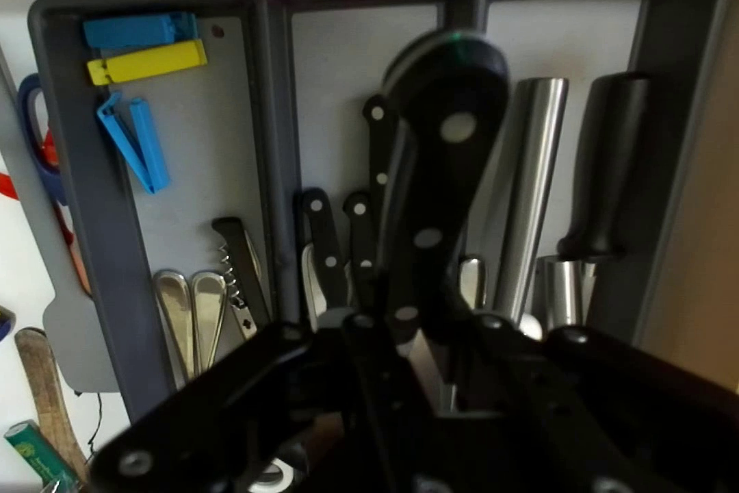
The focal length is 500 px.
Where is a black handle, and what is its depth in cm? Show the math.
Position in the image: (618, 90)
Edges: (587, 261), (619, 73)
Size in the image = √((619 − 587)² + (261 − 73)²) = 191 px
True size ≈ 11.1 cm
Depth = focal length × true size ÷ size in the image = 500 × 11.1 ÷ 191 = 29.1 cm
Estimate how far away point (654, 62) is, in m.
0.271
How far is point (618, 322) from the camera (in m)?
0.326
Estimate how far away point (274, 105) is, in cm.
27.0
